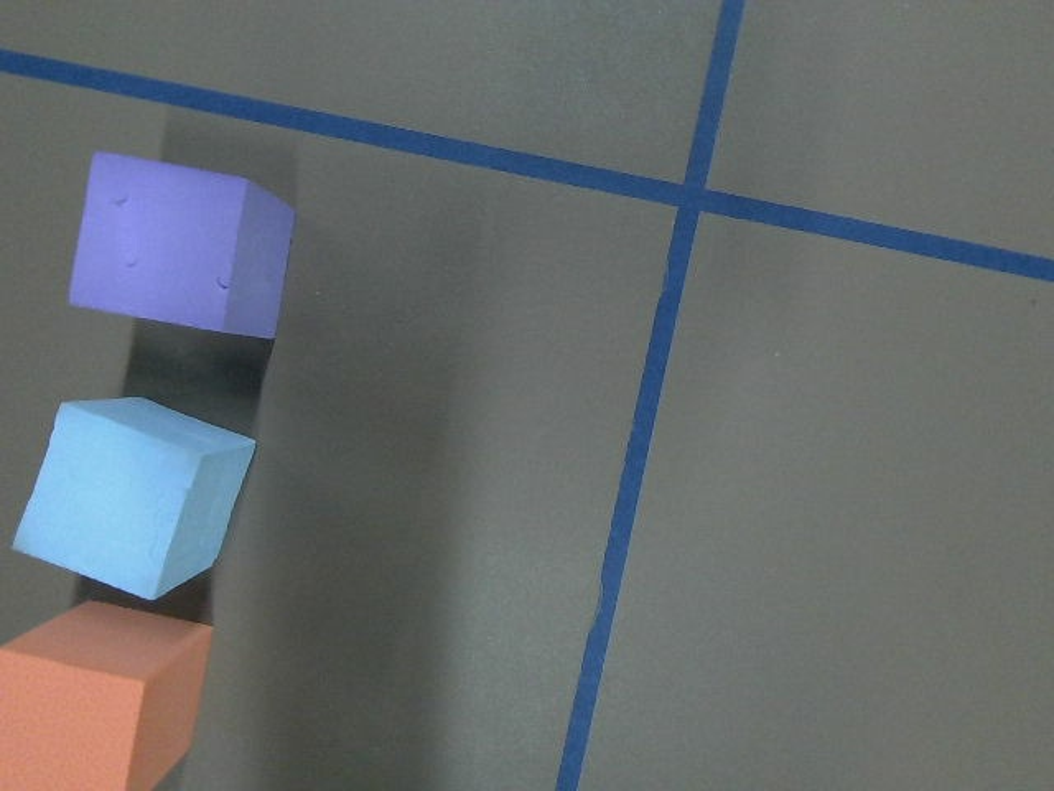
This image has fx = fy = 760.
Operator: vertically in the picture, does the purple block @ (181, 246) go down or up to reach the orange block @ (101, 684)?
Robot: down
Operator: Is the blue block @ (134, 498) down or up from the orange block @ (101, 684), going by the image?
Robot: up
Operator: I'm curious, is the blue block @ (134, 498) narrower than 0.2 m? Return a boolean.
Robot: true
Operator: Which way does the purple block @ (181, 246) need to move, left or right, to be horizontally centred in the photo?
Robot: right
